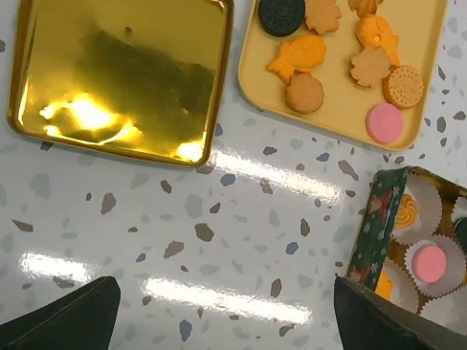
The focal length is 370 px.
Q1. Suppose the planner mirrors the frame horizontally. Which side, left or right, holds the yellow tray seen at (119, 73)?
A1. Right.

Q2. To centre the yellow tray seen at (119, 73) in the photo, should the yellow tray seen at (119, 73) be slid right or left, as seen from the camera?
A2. Right.

